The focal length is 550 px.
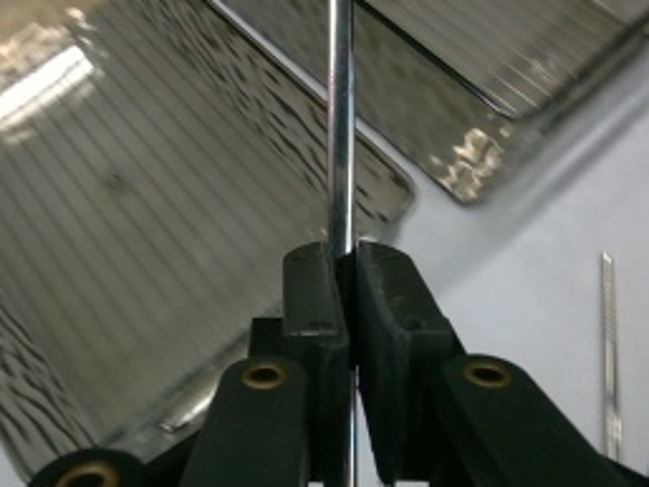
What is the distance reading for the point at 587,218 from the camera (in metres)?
0.268

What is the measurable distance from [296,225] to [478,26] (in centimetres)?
15.8

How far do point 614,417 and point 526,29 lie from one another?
0.208 m

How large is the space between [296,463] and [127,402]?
0.203m

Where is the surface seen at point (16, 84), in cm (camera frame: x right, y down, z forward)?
(-17.7, -9.2, 30.6)

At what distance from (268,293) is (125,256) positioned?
74 millimetres

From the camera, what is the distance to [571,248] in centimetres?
26.2

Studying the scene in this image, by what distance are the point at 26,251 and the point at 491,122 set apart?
0.223 metres

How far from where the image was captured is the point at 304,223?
0.268 metres

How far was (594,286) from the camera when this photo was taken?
0.836 ft

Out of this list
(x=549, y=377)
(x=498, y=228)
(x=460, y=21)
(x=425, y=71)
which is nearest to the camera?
(x=425, y=71)

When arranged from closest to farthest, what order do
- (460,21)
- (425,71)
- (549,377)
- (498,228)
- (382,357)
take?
1. (382,357)
2. (425,71)
3. (549,377)
4. (498,228)
5. (460,21)

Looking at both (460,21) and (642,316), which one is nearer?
(642,316)

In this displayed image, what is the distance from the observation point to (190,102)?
0.297 m

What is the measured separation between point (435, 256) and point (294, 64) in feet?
0.439

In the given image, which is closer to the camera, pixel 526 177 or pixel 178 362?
pixel 178 362

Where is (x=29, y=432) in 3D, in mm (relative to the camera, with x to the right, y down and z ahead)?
(-98, 63, 175)

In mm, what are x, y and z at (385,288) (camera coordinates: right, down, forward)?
(9, 7, 85)

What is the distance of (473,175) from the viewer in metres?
0.243

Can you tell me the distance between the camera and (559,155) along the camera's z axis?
0.282 m

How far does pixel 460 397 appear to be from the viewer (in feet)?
0.217

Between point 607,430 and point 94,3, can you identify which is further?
point 94,3

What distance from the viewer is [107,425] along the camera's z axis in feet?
0.752
